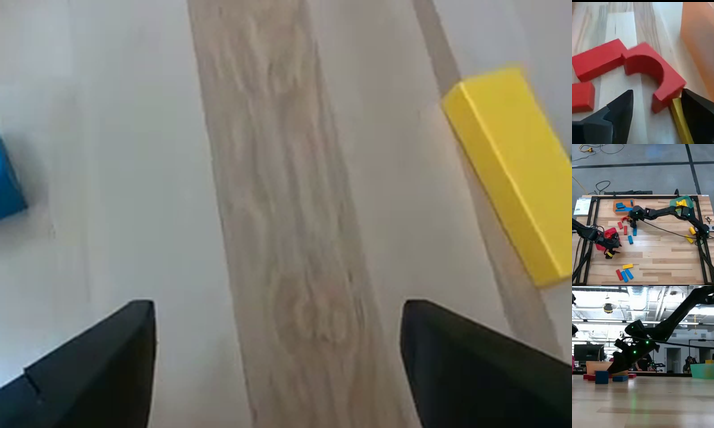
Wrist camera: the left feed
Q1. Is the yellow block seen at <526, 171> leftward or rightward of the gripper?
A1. right

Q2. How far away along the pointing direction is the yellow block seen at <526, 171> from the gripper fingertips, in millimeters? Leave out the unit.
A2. 91

